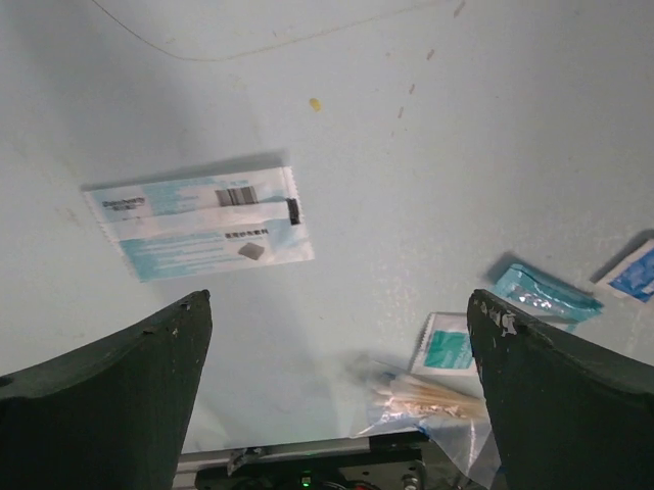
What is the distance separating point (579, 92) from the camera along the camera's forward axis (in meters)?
0.188

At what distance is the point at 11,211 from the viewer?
8.91 inches

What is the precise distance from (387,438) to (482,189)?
24.4 cm

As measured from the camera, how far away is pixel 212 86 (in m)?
0.187

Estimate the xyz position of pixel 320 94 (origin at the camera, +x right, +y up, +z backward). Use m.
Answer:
(-0.003, 0.065, -0.189)

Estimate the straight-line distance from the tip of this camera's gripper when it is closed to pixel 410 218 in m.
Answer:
0.094

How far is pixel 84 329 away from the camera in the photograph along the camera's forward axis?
279 millimetres

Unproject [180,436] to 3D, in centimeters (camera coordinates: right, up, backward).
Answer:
(-4.1, -5.4, -12.4)

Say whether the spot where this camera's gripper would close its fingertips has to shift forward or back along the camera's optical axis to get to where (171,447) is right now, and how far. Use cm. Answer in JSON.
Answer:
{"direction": "back", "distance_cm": 3.2}

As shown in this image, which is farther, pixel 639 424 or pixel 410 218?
pixel 410 218

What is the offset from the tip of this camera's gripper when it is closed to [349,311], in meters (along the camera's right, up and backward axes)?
(0.011, -0.022, -0.121)

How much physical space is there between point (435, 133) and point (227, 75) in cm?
9.5

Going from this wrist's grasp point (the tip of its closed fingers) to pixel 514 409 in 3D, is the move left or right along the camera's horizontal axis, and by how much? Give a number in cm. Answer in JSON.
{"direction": "right", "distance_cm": 4.4}

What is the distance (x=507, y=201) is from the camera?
0.222 meters

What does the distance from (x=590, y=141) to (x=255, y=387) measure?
0.258 meters

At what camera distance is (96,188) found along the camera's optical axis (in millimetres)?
218

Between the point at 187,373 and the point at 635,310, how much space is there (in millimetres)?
276

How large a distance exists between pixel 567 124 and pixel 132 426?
8.09 inches

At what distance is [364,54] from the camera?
0.588 ft

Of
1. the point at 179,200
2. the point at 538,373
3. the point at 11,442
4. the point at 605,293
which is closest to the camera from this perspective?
the point at 11,442

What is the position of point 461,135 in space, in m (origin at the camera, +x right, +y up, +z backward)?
(0.062, 0.051, -0.200)

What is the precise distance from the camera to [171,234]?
233 mm

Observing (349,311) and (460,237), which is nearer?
(460,237)

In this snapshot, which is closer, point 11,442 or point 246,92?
point 11,442

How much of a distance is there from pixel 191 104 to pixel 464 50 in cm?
11.7

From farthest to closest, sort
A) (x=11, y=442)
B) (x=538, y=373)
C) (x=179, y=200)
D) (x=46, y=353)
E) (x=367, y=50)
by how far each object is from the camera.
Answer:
(x=46, y=353) → (x=179, y=200) → (x=367, y=50) → (x=538, y=373) → (x=11, y=442)

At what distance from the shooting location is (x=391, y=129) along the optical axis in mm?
199
